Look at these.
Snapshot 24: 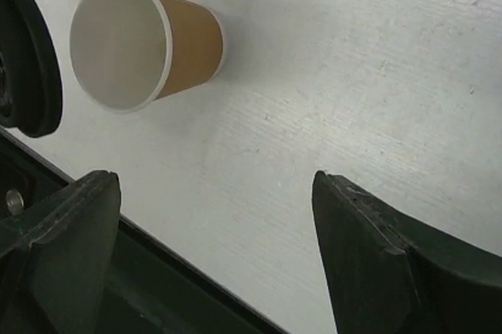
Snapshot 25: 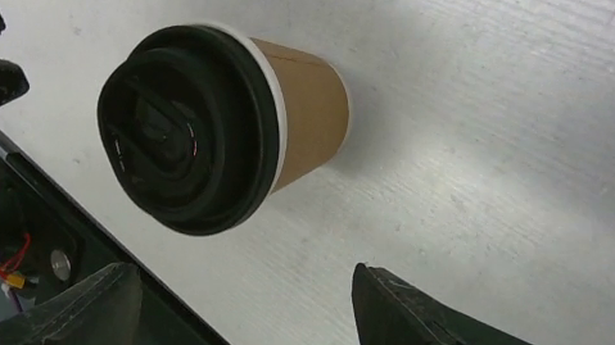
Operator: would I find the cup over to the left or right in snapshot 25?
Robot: left
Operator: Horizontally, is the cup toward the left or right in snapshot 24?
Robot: left
